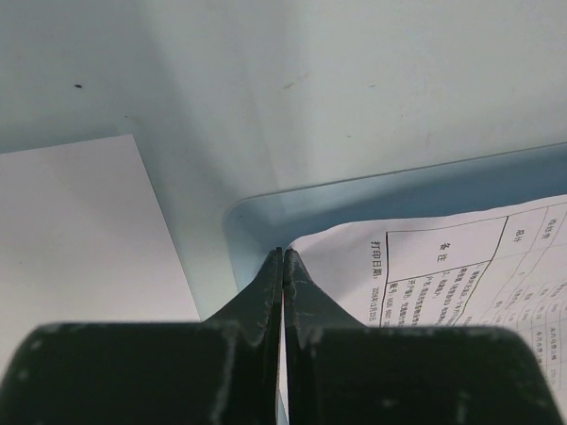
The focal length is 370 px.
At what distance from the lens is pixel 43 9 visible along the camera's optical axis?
9.8 cm

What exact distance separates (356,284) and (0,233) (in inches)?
5.66

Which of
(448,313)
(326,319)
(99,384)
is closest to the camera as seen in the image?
(99,384)

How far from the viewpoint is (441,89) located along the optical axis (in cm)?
13.1

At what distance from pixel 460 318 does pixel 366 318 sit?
0.058 m

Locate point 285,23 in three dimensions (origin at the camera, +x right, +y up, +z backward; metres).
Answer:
(0.001, 0.058, -0.111)

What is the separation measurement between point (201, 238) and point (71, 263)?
51 mm

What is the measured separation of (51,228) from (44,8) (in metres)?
0.073

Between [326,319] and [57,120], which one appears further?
[57,120]

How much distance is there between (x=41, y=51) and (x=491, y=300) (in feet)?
0.734

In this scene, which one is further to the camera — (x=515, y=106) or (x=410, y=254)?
(x=410, y=254)

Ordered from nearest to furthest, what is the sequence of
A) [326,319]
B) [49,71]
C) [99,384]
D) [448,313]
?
1. [99,384]
2. [326,319]
3. [49,71]
4. [448,313]

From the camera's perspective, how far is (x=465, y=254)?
17.2cm

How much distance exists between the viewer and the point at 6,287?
143 millimetres

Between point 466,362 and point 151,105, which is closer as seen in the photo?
point 466,362

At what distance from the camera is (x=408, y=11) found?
0.115m

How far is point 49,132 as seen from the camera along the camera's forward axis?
11.5cm

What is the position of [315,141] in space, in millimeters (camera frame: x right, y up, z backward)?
(12, 26, -133)

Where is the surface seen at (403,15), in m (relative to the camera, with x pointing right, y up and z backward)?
(0.038, 0.063, -0.116)

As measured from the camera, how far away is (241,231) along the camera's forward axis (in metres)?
0.148

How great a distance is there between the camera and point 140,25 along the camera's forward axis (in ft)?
0.343

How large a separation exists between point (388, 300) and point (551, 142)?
10.0 centimetres

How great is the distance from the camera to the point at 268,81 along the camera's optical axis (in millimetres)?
119
